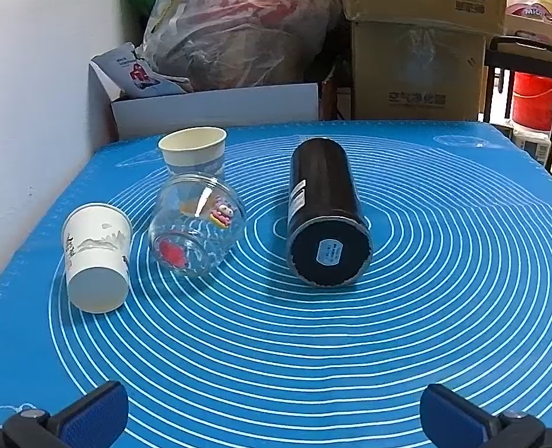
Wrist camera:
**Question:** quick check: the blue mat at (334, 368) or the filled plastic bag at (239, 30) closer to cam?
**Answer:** blue mat

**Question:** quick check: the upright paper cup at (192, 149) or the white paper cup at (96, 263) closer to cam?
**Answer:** white paper cup

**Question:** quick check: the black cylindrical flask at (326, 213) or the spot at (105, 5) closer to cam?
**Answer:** black cylindrical flask at (326, 213)

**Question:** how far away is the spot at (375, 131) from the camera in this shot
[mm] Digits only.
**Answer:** 694

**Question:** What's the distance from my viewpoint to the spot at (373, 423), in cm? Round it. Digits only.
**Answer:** 25

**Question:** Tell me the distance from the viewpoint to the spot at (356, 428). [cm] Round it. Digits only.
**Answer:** 24

